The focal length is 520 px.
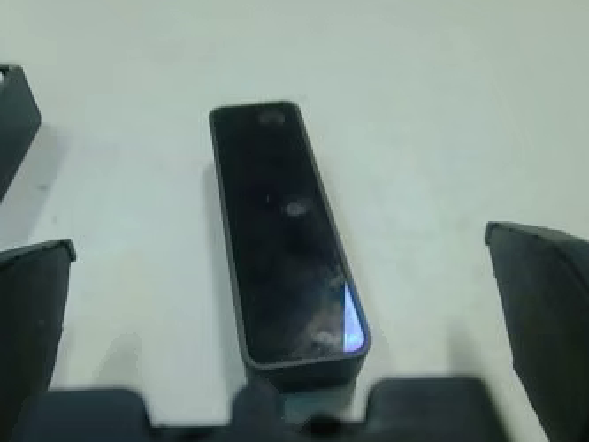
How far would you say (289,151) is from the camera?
5.63 inches

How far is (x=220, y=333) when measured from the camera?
4.94 inches

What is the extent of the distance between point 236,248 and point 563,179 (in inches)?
4.18

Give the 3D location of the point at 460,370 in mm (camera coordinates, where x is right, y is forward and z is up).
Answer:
(38, 120, -35)

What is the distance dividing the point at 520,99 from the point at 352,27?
0.244ft

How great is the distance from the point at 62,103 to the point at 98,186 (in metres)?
0.048

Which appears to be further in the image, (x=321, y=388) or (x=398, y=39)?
(x=398, y=39)

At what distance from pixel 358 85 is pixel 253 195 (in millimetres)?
84

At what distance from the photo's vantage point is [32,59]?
0.205 m

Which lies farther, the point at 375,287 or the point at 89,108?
the point at 89,108

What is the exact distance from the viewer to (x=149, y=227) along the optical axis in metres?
0.148

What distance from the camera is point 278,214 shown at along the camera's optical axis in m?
0.128

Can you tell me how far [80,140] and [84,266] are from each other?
5.4 centimetres

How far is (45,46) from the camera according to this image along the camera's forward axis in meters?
0.211

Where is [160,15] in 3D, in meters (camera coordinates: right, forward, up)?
(-0.058, 0.230, 0.088)

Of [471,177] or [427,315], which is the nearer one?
[427,315]

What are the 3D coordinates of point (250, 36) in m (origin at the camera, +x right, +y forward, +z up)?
(-0.018, 0.219, 0.075)

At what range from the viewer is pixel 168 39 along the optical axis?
0.216 meters

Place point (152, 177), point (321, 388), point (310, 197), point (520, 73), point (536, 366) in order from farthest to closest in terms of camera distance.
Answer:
1. point (520, 73)
2. point (152, 177)
3. point (310, 197)
4. point (321, 388)
5. point (536, 366)

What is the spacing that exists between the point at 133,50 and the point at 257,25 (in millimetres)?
52

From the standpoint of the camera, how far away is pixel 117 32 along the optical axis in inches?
8.66

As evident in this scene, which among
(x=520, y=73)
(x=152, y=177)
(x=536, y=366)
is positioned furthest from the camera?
(x=520, y=73)

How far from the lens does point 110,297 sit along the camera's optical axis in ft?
0.428
